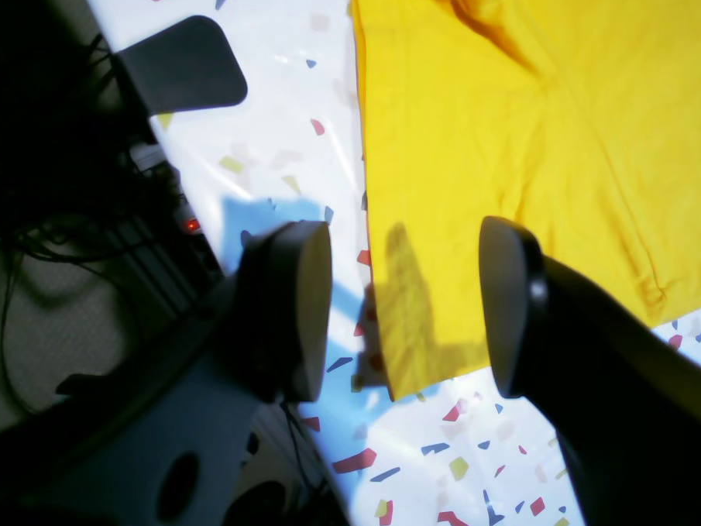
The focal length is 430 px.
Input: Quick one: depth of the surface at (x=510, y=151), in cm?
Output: The depth is 22.2 cm.
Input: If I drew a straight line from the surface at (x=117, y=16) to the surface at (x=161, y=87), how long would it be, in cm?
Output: My estimate is 2.8 cm.
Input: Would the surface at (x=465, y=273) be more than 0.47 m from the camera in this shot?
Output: no
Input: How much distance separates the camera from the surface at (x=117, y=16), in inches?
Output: Approximately 6.6 in.
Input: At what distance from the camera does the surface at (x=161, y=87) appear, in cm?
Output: 17.5 cm or so.
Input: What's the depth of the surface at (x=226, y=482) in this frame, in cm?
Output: It's about 8.4 cm away.
